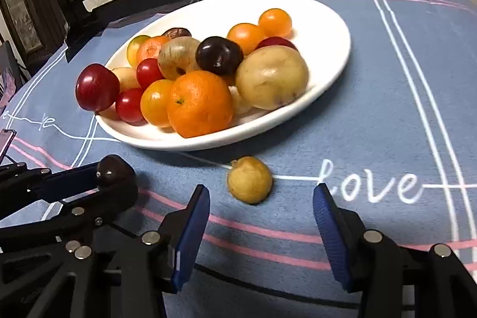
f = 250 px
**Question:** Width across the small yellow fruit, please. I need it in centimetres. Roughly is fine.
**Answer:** 3

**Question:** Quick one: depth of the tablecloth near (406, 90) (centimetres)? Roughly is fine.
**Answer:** 17

